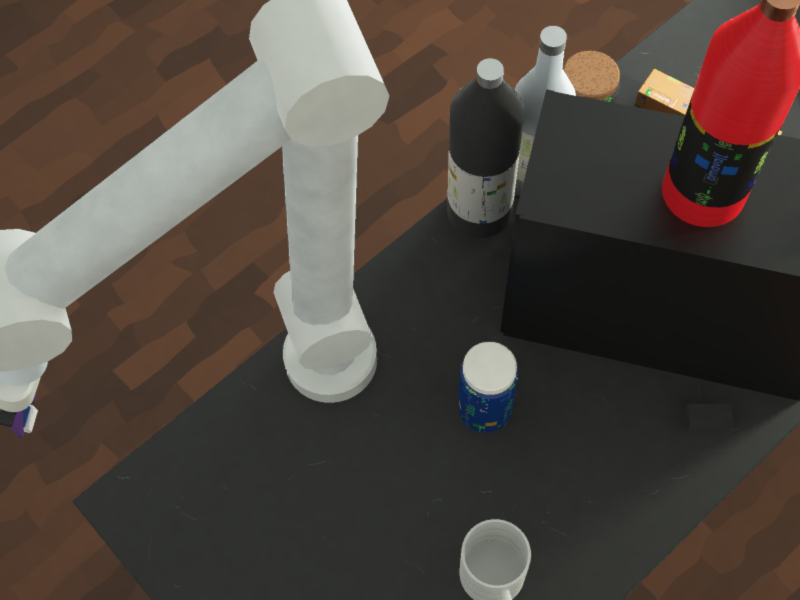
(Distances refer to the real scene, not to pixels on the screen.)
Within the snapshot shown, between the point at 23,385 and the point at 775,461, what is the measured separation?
4.675 ft

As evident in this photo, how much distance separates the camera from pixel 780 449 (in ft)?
6.96

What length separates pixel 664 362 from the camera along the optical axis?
1460 millimetres

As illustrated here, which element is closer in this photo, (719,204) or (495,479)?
(719,204)

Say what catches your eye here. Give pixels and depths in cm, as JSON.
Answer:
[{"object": "jar", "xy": [487, 386], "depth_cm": 132.7}]

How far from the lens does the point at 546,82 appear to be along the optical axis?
139.3 centimetres

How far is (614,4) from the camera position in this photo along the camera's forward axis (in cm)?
257.5

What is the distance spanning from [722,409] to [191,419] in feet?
2.16

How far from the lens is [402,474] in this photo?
1.43 m

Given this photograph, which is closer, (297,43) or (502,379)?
(297,43)

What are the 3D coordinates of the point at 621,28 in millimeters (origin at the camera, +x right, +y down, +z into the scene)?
(481, -590, 2546)

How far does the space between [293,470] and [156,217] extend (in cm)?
52.6

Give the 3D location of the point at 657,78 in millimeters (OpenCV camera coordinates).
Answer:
(358, -308, 1630)

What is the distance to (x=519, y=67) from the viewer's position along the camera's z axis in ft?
8.22

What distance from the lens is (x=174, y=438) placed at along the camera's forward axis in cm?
145.8

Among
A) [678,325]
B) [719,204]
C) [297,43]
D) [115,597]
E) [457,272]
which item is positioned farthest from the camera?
[115,597]

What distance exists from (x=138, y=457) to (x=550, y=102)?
659 millimetres

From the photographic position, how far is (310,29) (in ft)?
3.06
